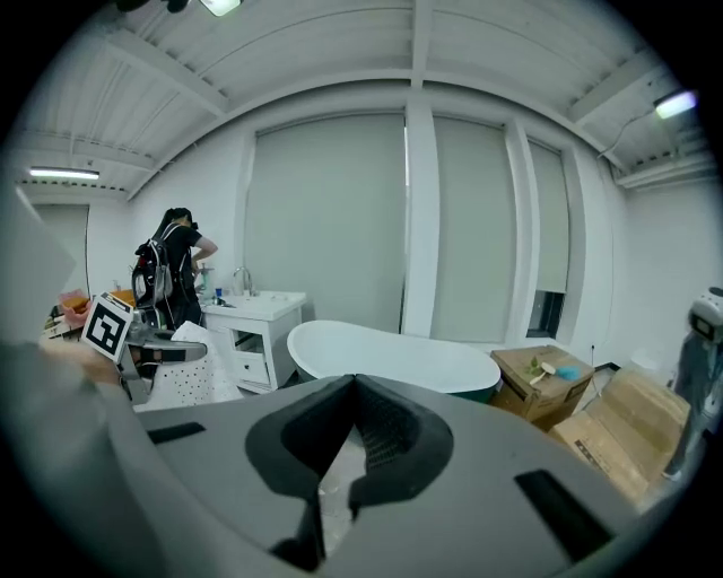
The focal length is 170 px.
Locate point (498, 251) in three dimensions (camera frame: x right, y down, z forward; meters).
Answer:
(1.167, -0.334, 1.171)

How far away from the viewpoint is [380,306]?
1.439 m

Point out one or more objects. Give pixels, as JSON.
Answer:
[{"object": "dotted mat", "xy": [192, 384]}]

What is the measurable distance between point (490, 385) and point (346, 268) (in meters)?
1.268

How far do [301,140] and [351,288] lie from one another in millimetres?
1502

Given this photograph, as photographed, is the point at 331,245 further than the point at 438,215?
Yes

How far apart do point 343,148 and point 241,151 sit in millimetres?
1039

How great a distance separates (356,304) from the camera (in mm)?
1460

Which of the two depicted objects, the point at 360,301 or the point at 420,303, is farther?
the point at 360,301

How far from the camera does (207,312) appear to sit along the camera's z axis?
954 mm

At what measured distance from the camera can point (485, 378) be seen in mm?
784

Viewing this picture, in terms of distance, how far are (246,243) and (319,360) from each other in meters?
1.337

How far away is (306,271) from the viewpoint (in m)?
1.465

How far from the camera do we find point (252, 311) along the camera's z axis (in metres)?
0.917

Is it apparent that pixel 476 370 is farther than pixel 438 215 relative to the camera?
No

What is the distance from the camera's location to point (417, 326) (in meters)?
1.265

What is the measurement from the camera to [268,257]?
1.490 meters

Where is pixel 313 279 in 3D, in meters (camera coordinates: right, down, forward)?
(-0.397, -0.104, 1.469)
